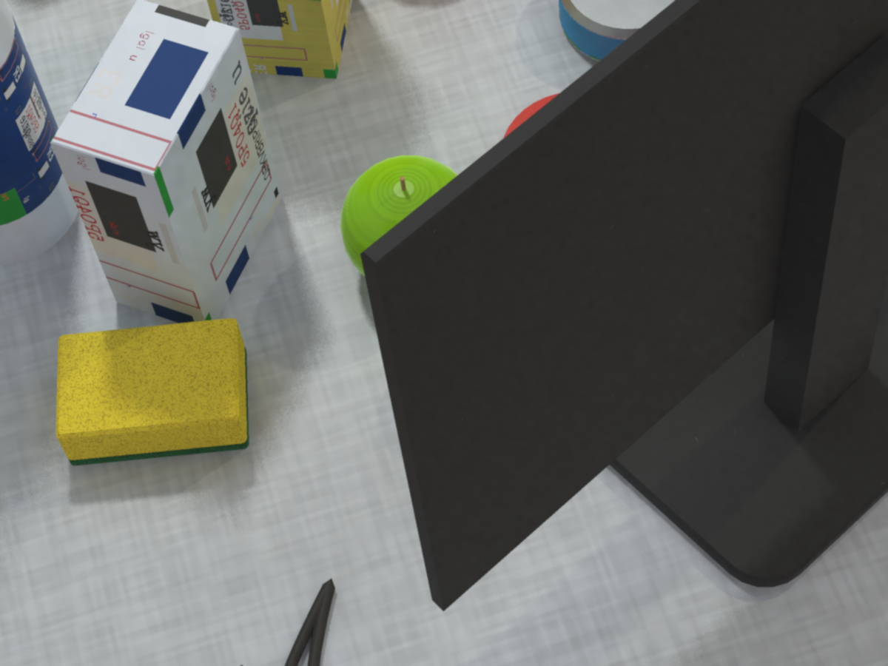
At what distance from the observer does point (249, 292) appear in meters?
1.182

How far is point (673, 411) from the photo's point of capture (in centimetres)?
111.3

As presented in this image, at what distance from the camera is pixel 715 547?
1072mm

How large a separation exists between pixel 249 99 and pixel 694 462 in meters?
0.308

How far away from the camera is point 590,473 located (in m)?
0.994

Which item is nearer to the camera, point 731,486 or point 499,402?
point 499,402

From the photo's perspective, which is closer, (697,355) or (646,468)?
(697,355)

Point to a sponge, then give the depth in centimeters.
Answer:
(152, 392), 111.3 centimeters

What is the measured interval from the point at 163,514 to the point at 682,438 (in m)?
0.282

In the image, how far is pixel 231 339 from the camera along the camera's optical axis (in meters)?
1.126

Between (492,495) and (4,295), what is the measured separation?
0.398m

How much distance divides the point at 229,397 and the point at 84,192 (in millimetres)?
133

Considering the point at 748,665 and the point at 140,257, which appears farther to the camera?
the point at 140,257

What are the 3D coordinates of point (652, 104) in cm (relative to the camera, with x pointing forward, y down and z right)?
(77.8, -8.6, 7.8)

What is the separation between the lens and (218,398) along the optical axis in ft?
3.637

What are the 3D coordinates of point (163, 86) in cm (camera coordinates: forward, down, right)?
(105.9, -12.6, -14.4)

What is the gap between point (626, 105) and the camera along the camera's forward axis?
2.501ft

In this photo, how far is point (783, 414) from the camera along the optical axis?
3.617 feet
